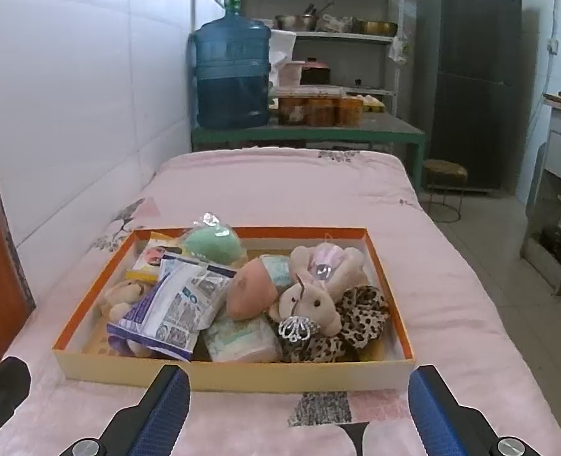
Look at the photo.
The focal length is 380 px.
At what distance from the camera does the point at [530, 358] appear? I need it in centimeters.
Looks like 95.3 cm.

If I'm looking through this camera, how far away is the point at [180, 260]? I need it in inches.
13.5 in from the camera.

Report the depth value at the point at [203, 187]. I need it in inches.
Depth: 27.5 in.

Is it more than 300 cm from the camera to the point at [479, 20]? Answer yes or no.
No.

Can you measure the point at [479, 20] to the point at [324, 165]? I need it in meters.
Close to 1.796 m.

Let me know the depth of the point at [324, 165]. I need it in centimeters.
It's about 79.0 cm away.

